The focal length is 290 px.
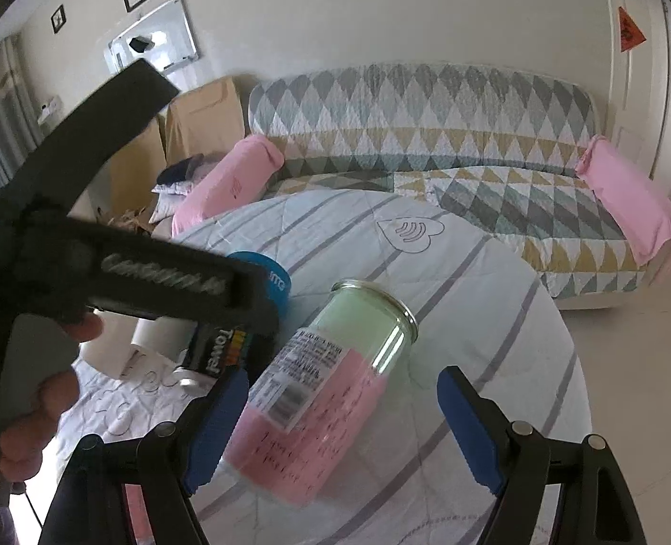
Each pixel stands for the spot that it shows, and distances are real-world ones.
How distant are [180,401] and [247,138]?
1201mm

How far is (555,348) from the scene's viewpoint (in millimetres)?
174

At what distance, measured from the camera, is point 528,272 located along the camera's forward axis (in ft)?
0.763

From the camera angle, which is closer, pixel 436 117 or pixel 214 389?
pixel 214 389

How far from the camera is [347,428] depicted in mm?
133

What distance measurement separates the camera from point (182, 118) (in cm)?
125.8

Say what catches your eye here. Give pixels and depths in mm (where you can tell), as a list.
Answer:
- glass cup [318,391]
- round table [466,301]: 221 mm
- patterned sofa [442,134]: 1028 mm

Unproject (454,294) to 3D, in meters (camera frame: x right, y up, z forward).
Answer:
(0.098, -0.017, 0.228)

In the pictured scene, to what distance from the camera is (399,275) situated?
254 mm

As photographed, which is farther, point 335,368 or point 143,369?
point 143,369

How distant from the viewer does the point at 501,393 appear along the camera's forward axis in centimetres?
16.3

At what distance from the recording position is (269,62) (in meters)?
1.093

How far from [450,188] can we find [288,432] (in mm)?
1025

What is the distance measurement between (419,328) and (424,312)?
1.5 cm

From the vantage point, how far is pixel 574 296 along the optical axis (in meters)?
0.726

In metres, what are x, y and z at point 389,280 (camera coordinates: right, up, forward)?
(0.047, -0.007, 0.252)

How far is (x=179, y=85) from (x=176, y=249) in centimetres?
169.3
